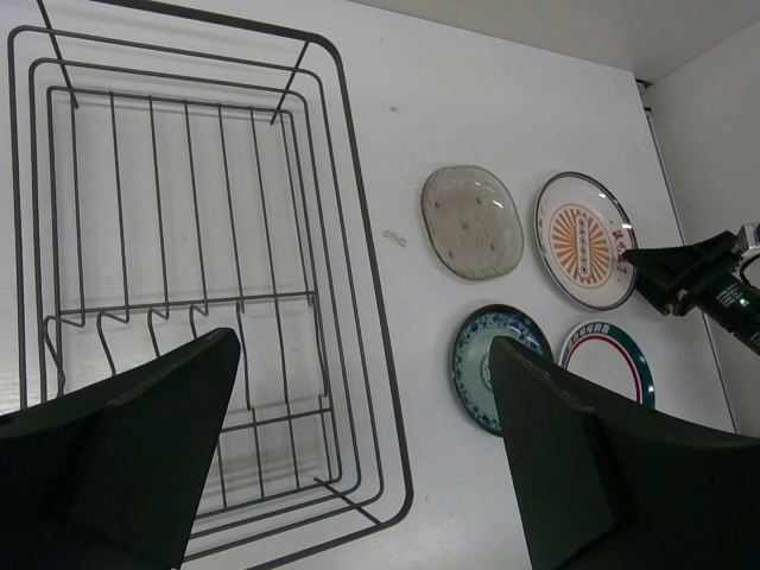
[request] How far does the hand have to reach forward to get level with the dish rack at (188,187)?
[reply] Roughly 26.7 cm ahead of the tips.
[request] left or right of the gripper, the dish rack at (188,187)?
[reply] Looks like left.
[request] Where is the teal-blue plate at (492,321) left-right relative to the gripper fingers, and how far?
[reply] 13.6 cm to the right.
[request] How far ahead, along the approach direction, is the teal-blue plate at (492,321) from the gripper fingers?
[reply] Around 23.9 cm to go.
